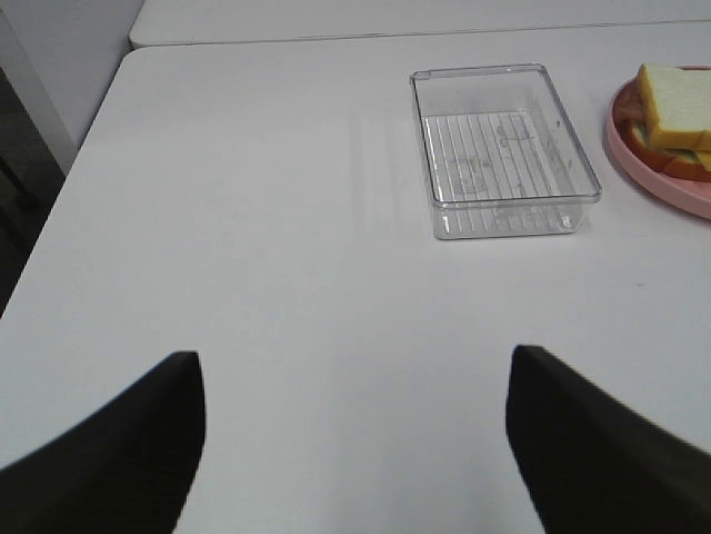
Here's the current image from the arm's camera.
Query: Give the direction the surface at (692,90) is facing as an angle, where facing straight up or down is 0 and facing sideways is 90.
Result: 1°
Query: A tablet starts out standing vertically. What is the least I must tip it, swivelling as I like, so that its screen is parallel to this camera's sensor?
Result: 52°
